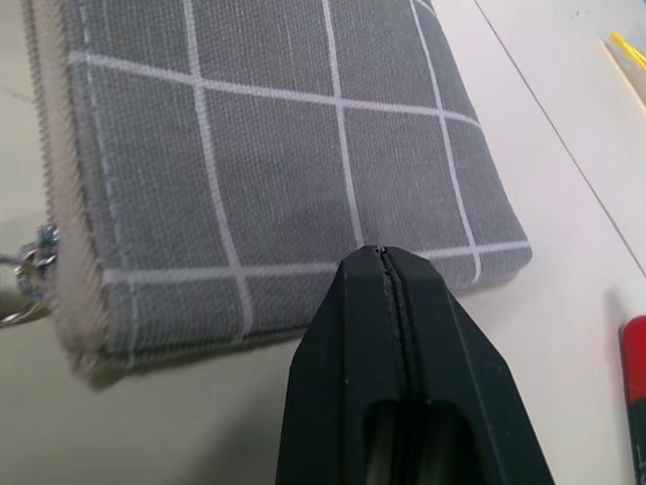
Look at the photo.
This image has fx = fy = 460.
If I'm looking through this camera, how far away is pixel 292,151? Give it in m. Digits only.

0.100

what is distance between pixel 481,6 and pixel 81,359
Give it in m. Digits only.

0.280

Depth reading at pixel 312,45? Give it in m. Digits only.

0.111

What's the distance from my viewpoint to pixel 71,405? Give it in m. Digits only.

0.075

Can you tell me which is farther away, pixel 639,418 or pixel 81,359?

pixel 639,418

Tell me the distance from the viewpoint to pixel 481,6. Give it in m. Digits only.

0.264

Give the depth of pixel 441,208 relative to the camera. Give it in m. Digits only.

0.126

